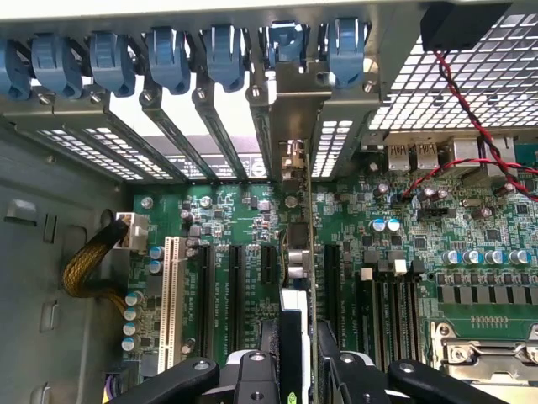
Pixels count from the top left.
What does the blue clips measure lengthwise, in mm?
22

Which is farther from the spot the photo was taken from, the blue clips or the green motherboard?
green motherboard

I'm curious how wide one of the blue clips is. Give it in mm.
12

